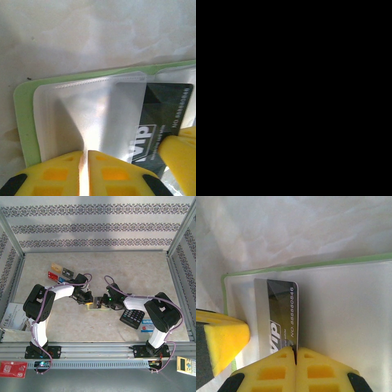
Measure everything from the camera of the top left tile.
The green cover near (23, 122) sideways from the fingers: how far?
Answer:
left 0.026 metres
